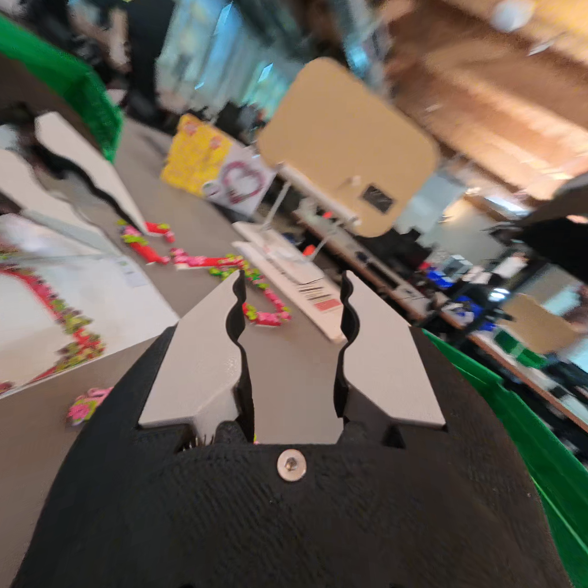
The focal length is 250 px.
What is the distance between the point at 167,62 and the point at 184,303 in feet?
23.175

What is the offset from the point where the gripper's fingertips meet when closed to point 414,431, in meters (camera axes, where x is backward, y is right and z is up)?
(0.093, 0.030, -0.047)

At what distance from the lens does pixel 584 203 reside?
292mm

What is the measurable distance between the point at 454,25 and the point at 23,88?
5.376 meters

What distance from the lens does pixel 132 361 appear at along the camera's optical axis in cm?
20.8

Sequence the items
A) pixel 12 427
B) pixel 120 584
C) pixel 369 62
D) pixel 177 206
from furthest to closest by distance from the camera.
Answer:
pixel 369 62 → pixel 177 206 → pixel 12 427 → pixel 120 584

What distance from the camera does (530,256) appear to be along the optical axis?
126.4 cm

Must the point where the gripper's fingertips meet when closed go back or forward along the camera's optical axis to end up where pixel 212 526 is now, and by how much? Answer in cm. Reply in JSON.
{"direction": "back", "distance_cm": 11.1}

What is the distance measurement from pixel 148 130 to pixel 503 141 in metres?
5.822

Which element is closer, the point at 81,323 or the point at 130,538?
the point at 130,538

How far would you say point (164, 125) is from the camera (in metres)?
2.241

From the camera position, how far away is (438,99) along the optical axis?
4.632 meters

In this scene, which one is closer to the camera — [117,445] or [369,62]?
[117,445]

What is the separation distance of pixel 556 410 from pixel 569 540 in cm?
191.2

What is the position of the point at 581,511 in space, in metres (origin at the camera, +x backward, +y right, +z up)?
(-0.313, 0.365, -0.276)

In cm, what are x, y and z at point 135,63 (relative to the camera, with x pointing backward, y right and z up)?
(-194.1, -124.7, 181.5)

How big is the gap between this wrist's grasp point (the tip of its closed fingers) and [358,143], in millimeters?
497

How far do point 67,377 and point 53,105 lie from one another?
20.3 centimetres

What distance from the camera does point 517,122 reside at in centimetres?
415.4

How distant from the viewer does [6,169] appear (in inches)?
6.55

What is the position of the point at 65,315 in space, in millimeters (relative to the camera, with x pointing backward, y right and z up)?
(-204, -189, -18)

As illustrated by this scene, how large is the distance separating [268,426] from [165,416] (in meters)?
0.194

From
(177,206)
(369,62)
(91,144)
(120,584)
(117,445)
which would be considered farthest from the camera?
(369,62)

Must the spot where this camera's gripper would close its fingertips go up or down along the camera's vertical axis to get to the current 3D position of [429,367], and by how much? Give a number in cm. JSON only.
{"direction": "down", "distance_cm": 3.6}

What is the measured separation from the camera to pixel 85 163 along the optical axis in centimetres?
19.8

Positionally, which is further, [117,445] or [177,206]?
[177,206]

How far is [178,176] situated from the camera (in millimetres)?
547
